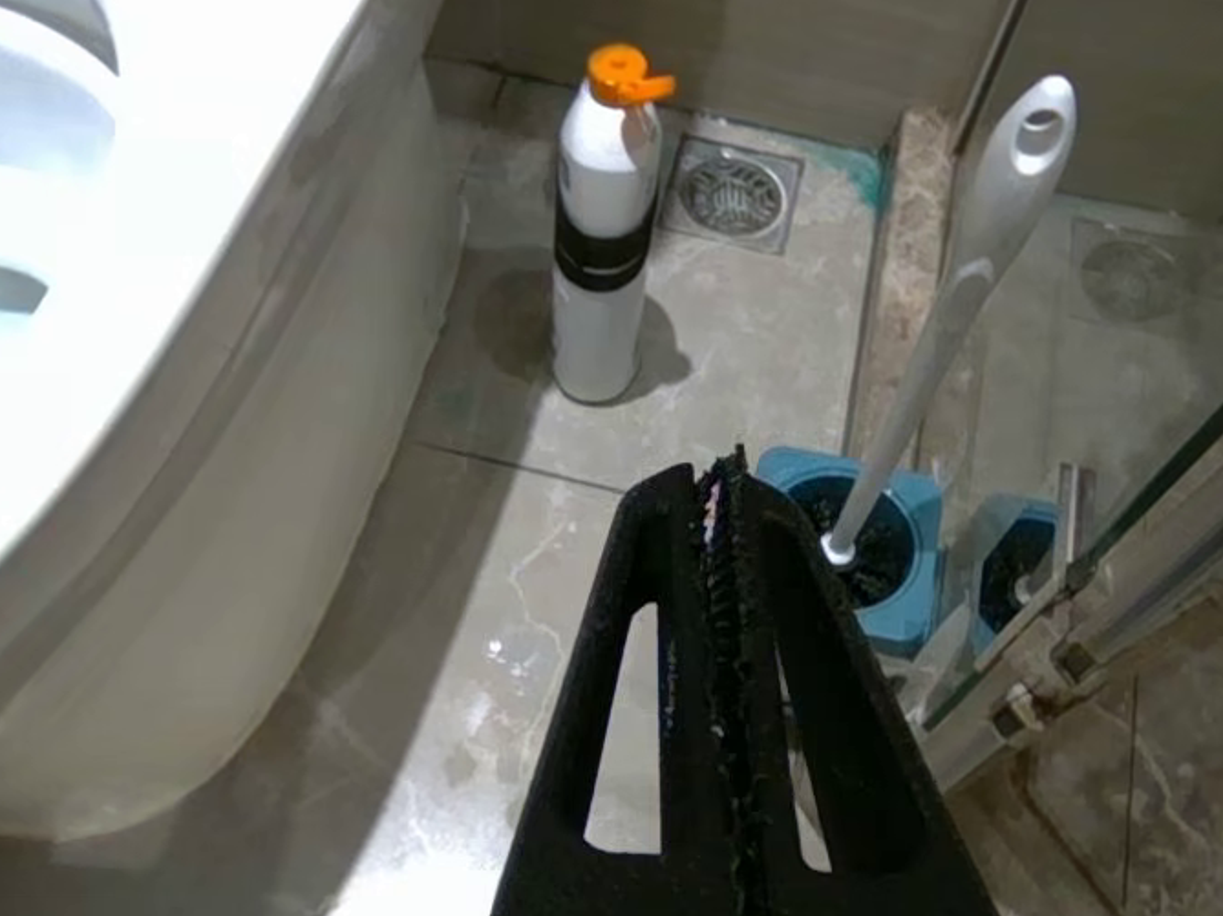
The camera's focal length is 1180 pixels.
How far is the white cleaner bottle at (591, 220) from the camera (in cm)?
66.9
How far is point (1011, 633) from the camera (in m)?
0.449
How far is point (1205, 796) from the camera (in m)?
0.686
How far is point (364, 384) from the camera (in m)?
0.700
